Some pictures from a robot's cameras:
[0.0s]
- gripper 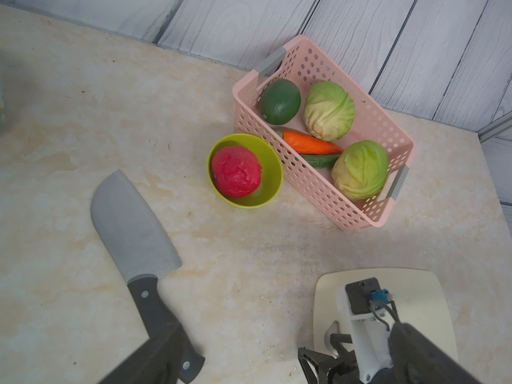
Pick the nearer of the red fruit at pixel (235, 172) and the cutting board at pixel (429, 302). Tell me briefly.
The red fruit, it seems.
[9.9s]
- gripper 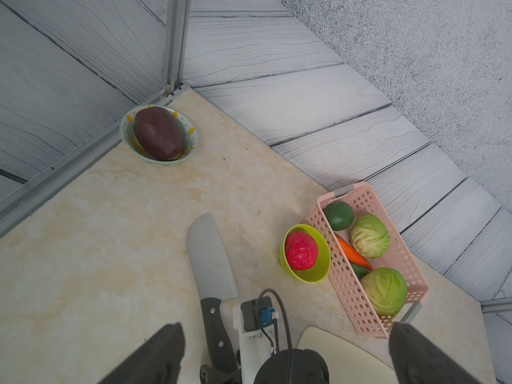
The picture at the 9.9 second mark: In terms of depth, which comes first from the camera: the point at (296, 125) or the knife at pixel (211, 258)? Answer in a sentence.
It looks like the knife at pixel (211, 258) is nearer.
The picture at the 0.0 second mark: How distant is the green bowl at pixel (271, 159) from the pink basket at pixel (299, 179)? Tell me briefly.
Roughly 5.6 centimeters.
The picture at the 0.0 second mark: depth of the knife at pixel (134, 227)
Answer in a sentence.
The camera is 31.2 centimeters from the knife at pixel (134, 227).
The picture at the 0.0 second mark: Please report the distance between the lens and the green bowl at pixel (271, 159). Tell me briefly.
Depth: 35.0 centimeters.
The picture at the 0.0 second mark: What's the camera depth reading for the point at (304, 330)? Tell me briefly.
About 31.5 centimeters.
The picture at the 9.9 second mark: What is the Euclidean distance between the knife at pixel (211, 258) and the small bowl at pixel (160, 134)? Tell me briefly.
~21.3 centimeters
